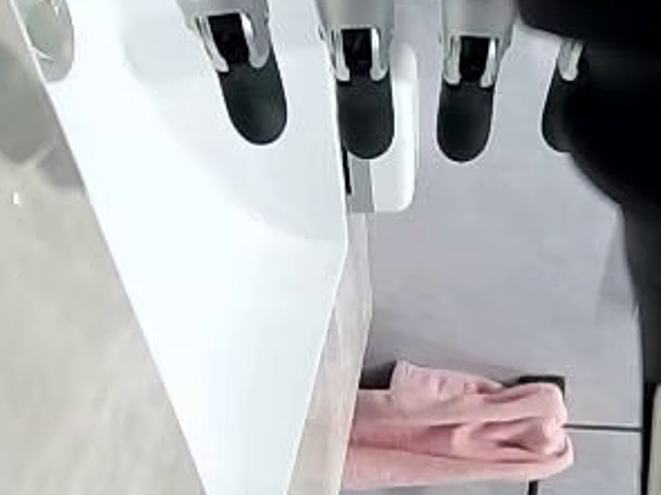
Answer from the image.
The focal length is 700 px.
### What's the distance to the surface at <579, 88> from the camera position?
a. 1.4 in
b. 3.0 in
b. 3.0 in

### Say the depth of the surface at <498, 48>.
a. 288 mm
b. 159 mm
b. 159 mm

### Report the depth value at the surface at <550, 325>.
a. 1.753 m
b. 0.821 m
b. 0.821 m

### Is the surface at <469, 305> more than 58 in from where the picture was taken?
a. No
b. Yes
a. No

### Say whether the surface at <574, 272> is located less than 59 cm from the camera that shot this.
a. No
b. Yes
a. No

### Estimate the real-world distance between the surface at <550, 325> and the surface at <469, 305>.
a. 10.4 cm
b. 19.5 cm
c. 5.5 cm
a. 10.4 cm

